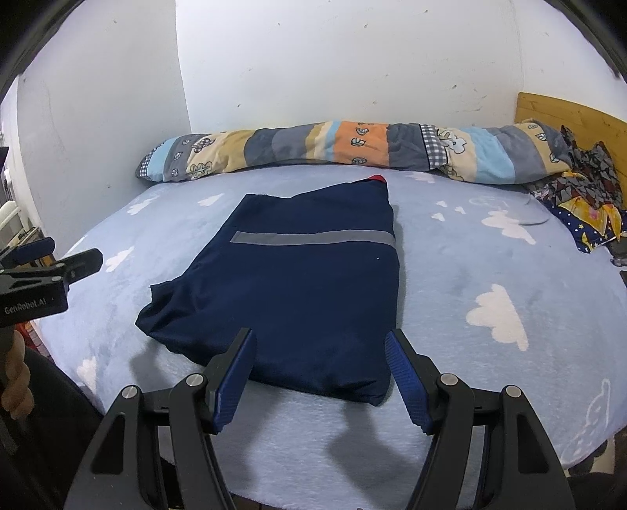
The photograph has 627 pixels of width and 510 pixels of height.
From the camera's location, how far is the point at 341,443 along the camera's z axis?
0.500ft

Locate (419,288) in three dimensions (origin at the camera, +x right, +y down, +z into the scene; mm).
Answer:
(122, 22, 273)

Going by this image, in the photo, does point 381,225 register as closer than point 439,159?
Yes

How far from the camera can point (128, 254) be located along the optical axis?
1.375 ft

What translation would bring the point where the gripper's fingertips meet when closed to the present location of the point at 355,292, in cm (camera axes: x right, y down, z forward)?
(3.5, -1.5, 9.9)

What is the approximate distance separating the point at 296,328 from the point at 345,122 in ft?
2.430

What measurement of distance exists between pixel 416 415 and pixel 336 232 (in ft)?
0.815

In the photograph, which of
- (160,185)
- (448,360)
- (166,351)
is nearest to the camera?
(448,360)

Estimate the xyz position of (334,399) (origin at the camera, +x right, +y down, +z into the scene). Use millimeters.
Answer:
(14, 110, 182)

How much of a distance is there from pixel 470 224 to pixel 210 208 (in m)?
0.570

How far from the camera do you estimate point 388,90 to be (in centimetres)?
89.9

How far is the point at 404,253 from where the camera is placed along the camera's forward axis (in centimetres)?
32.9

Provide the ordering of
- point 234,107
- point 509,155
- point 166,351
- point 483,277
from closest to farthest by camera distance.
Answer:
1. point 166,351
2. point 483,277
3. point 509,155
4. point 234,107

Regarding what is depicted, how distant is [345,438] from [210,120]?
1530 mm

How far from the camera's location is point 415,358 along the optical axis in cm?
8.7

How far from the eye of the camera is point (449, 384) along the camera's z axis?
0.226 feet

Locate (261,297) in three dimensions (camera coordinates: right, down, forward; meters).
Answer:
(-0.056, 0.028, 0.236)

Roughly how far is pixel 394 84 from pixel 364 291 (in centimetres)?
116.4

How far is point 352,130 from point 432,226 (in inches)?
17.96

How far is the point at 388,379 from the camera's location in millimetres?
179

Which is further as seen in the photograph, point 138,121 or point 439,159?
point 138,121

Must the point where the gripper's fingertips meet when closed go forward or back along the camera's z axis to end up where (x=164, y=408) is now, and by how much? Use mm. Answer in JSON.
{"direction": "back", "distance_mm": 69}

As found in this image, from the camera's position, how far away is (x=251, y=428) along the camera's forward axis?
0.543 feet

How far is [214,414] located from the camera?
0.062 metres

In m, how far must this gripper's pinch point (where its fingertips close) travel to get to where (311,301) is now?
0.096

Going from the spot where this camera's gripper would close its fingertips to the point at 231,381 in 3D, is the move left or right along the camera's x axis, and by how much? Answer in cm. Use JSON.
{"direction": "left", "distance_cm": 3.3}

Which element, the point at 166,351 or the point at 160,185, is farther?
the point at 160,185
